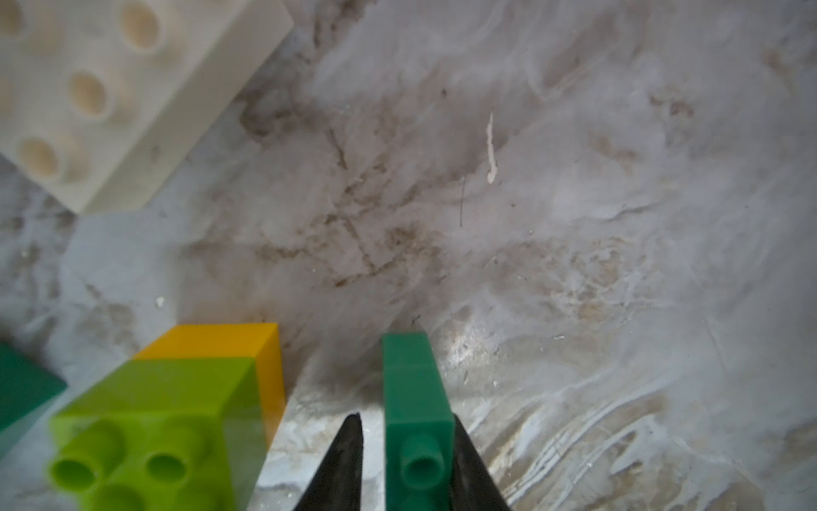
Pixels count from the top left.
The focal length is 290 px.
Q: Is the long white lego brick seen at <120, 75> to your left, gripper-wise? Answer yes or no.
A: Yes
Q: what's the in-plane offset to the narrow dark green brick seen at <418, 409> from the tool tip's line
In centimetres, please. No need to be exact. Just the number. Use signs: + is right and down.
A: [+0, -3]
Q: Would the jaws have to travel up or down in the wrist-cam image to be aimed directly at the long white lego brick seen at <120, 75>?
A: up
